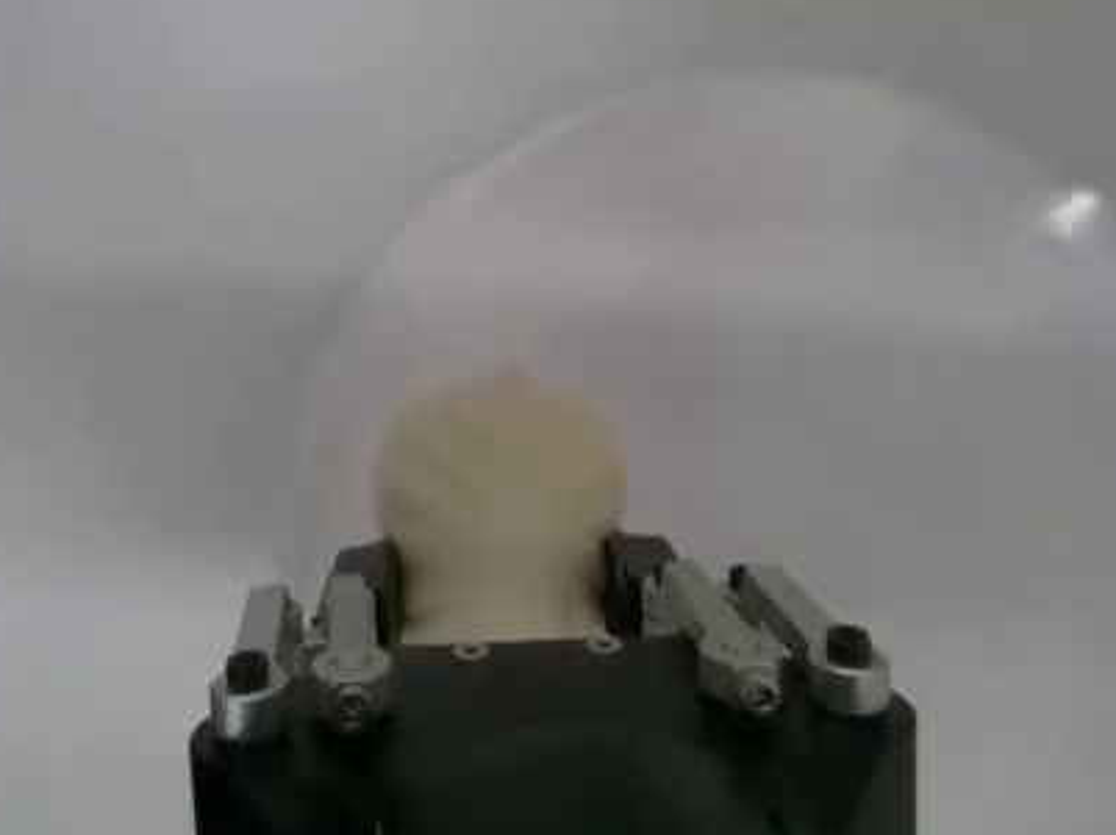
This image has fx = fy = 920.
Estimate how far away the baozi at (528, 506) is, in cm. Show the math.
Actual size ~ 6.1 cm
Opposite edges: (376, 506), (626, 506)
Size in the image = 626 - 376 = 250 px
Distance from the camera = focal length * actual size / size in the image = 920 * 6.1 / 250 = 22.4 cm
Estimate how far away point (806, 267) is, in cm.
31.6
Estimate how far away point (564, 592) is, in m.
0.209
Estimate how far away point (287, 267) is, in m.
0.327
